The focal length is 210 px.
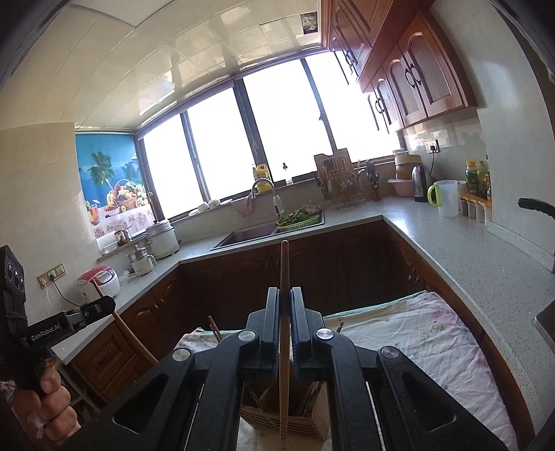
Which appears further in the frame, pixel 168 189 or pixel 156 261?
pixel 168 189

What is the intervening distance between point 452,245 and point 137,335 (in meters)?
1.558

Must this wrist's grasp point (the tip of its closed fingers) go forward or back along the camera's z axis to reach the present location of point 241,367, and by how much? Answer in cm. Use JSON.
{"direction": "back", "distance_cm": 6.7}

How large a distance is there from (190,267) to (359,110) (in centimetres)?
192.5

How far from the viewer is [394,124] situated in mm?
1087

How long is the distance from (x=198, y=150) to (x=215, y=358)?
7.459ft

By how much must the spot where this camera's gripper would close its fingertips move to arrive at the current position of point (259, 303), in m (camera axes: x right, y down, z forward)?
(-0.155, 0.423, 1.323)

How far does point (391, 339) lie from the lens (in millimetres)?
399

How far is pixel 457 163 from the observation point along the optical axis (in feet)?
2.907

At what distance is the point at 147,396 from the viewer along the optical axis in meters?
0.043

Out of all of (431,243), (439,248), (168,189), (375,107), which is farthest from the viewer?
(168,189)

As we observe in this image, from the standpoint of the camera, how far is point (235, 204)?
5.963 ft

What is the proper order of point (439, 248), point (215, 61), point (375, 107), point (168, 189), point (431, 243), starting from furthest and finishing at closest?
point (168, 189) > point (215, 61) > point (375, 107) > point (431, 243) > point (439, 248)

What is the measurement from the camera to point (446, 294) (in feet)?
1.515

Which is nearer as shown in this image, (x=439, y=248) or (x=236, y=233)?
(x=439, y=248)

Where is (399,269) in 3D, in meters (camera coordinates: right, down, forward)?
(0.602, 0.158, 0.967)

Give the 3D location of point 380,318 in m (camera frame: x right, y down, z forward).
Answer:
(0.249, 0.202, 0.474)

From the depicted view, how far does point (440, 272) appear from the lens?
0.487 metres

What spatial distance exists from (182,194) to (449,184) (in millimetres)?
2304

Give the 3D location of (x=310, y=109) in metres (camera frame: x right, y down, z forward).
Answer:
(0.260, -1.151, 1.657)

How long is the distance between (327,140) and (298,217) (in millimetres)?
849

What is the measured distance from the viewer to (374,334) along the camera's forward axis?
43.4 cm

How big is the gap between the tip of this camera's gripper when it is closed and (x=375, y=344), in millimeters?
399

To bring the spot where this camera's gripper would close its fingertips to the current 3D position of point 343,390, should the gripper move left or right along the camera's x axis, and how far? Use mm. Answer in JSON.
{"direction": "right", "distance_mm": 16}

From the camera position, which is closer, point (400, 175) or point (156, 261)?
point (400, 175)

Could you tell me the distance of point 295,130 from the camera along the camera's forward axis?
174.4 cm

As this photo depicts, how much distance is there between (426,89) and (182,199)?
2308 mm
